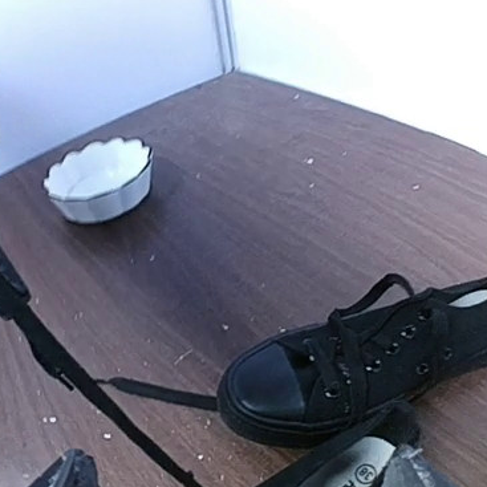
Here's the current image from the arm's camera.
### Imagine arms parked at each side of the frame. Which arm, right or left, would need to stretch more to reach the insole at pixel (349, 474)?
left

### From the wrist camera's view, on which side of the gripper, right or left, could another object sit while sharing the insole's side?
right

